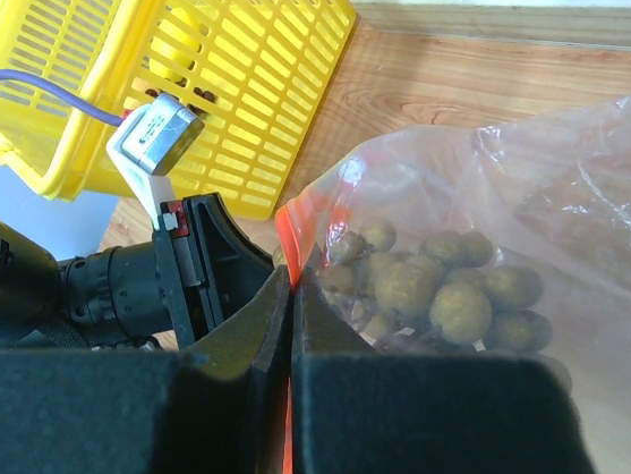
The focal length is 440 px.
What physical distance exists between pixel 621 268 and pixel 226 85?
1.553ft

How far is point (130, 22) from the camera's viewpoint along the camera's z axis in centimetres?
28.5

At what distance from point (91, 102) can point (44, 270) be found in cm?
12.6

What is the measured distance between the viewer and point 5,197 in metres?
0.680

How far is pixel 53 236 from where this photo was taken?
757 mm

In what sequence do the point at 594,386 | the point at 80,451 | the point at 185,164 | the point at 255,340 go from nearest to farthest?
1. the point at 80,451
2. the point at 255,340
3. the point at 594,386
4. the point at 185,164

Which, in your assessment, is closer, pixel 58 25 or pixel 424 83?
pixel 424 83

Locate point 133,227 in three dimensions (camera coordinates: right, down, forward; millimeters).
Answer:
(-287, -15, 692)

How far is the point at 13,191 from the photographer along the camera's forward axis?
0.684 meters

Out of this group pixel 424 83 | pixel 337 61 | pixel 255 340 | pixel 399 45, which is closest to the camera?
pixel 255 340

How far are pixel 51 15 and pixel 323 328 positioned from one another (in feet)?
2.336

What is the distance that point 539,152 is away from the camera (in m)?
0.325

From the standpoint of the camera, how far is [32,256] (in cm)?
21.5

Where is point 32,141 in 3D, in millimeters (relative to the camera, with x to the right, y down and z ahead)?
(-285, -96, 436)

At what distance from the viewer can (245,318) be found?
0.098 metres

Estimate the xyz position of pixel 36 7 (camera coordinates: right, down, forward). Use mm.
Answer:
(-383, -315, 587)

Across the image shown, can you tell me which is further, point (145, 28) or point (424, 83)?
point (424, 83)

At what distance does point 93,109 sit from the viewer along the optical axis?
0.932 feet

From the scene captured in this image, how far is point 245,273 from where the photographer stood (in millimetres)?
250

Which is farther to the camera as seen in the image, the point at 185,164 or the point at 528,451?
the point at 185,164

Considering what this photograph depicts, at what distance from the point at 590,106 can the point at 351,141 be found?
21.4cm

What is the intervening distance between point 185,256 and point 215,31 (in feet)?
0.682

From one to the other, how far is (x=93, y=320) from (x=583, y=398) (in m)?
0.304
